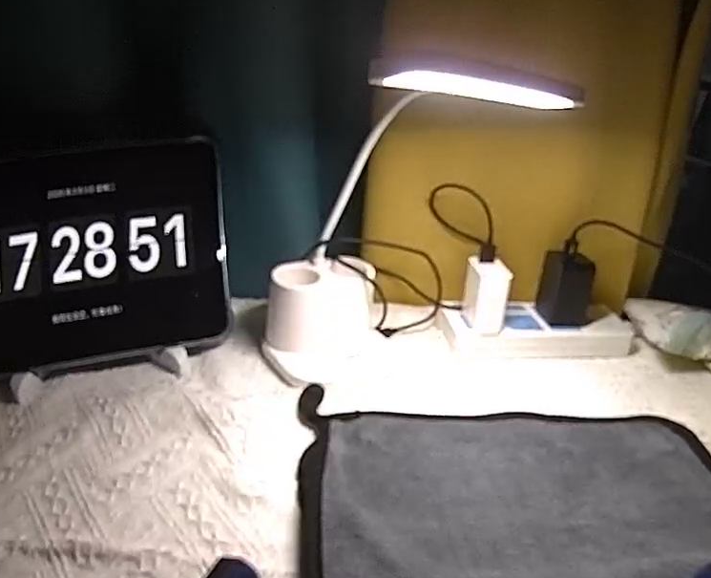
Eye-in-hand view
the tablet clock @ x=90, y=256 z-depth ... 0.463 metres.
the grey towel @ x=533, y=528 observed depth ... 0.313 metres.
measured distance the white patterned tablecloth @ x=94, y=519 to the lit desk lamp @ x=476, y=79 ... 0.334 metres.
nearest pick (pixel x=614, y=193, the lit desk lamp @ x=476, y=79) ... The lit desk lamp @ x=476, y=79.
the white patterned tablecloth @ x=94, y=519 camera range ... 0.313 metres.
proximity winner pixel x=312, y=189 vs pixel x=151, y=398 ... Pixel x=151, y=398.
